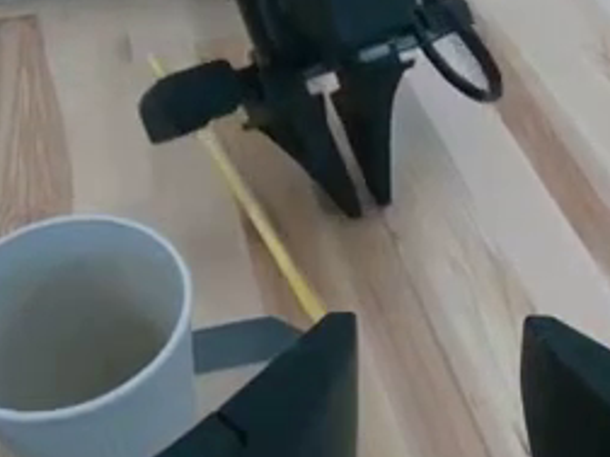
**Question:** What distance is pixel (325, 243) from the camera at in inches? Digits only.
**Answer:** 16.5

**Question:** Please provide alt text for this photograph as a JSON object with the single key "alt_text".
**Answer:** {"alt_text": "A pale mug and a thin yellow stick on a wooden surface, with a black mechanical device above and dark gripper fingers at the lower edge."}

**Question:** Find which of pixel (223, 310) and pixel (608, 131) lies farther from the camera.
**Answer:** pixel (608, 131)

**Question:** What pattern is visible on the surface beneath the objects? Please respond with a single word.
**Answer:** Woodgrain

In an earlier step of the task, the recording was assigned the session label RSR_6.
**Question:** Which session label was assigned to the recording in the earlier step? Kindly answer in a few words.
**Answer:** Session label RSR_6

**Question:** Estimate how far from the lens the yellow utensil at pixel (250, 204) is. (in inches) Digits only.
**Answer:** 17.4

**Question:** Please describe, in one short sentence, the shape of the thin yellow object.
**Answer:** The yellow object is long, slender and straight.

